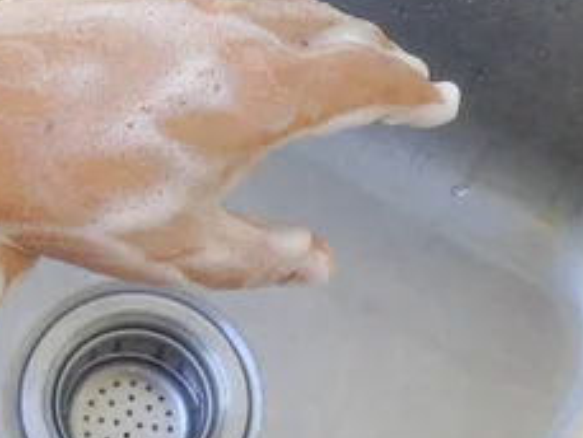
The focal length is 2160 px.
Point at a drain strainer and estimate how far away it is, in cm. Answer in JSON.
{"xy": [136, 401], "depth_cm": 105.2}
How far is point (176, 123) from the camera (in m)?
0.90
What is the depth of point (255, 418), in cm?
103.4
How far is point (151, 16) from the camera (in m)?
0.91
